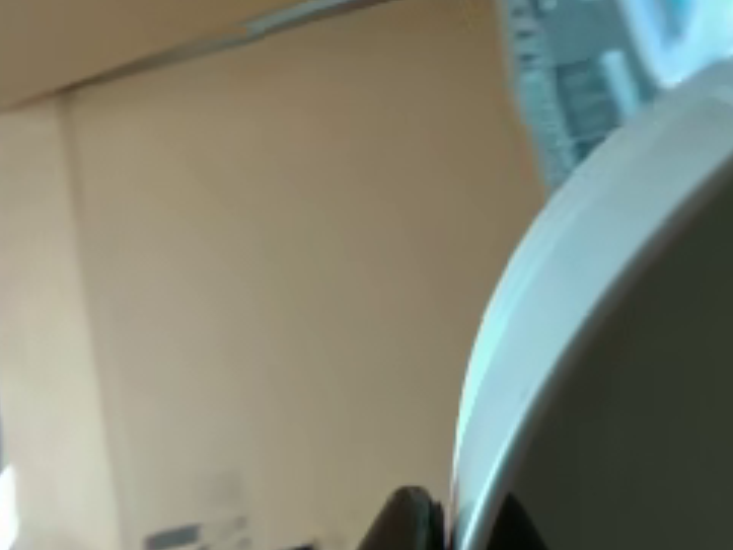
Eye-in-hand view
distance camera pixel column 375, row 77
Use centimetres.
about 126.4 centimetres

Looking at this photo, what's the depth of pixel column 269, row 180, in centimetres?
about 127.6 centimetres

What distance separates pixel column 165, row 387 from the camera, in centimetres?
about 129.3 centimetres

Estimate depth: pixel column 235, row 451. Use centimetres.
about 128.1 centimetres

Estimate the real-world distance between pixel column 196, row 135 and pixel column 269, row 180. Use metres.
about 0.113 metres

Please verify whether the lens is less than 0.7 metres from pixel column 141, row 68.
no

